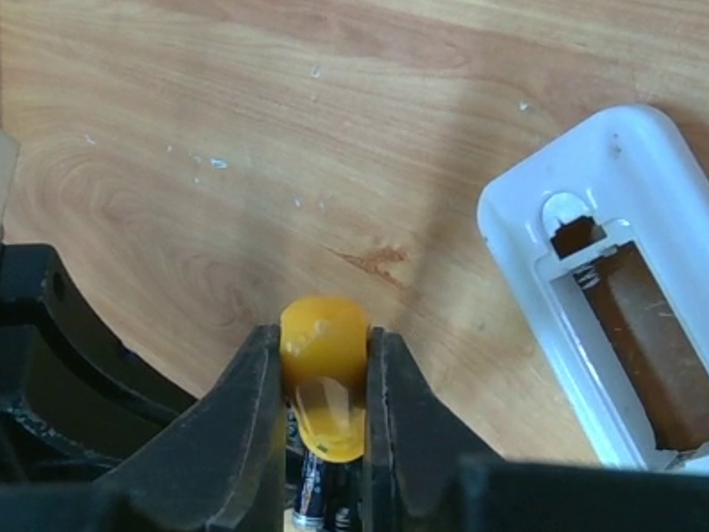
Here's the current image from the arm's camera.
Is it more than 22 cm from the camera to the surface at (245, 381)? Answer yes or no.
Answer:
no
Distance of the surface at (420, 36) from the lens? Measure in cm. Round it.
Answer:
21 cm
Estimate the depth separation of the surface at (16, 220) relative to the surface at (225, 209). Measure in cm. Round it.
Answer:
9 cm
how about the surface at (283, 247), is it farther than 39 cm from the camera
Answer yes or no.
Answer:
no
